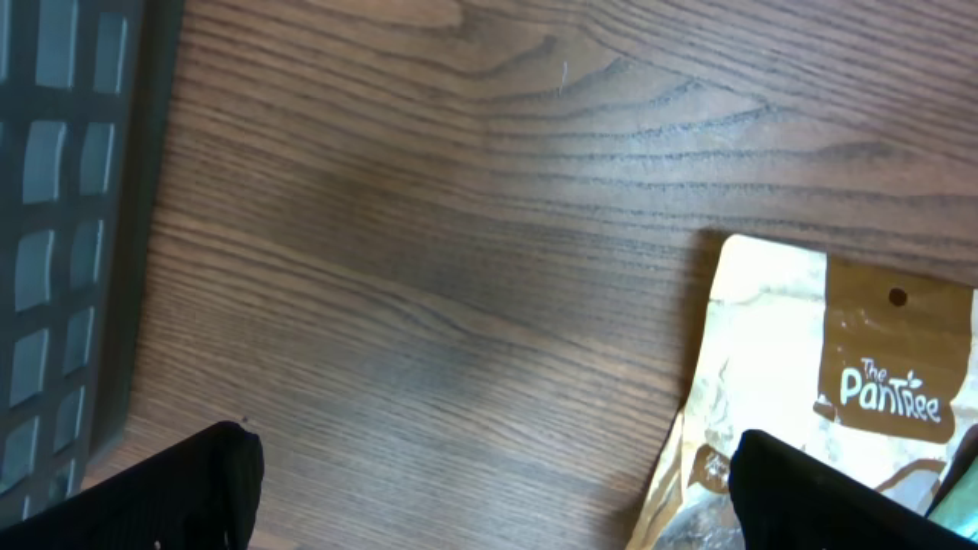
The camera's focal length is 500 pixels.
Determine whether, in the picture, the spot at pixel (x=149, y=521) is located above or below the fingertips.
below
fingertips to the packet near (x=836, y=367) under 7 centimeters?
no
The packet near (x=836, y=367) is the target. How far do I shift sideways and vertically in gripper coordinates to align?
right: 13.4 centimeters, down: 4.4 centimeters
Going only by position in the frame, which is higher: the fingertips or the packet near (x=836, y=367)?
the packet near (x=836, y=367)
